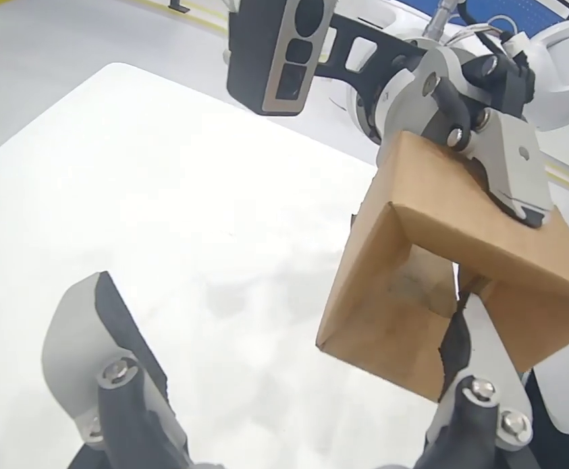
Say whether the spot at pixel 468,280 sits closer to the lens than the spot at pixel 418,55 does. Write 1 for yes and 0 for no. 1
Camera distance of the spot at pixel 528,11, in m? I'd estimate 2.417 meters.
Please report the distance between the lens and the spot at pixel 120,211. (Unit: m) The camera is 0.402 meters from the spot at pixel 120,211.
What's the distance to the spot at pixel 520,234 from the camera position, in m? The depth is 0.107 meters.
